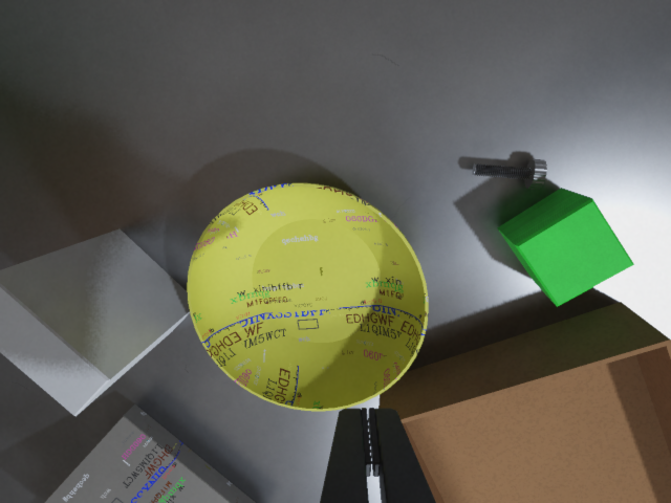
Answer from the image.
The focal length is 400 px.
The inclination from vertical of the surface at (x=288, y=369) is 40°.
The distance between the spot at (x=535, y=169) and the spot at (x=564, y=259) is 4.5 centimeters.
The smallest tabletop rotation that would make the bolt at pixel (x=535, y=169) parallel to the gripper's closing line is 4°.
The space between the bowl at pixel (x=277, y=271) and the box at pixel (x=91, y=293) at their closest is 1.5 centimeters.
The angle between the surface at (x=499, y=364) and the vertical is 0°.
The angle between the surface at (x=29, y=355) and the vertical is 90°.
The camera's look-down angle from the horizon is 71°.
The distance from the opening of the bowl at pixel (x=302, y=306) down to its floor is 3.3 centimeters.
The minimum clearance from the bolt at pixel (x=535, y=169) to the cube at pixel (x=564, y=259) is 0.8 centimeters.
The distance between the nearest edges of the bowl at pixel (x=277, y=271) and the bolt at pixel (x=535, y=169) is 4.7 centimeters.
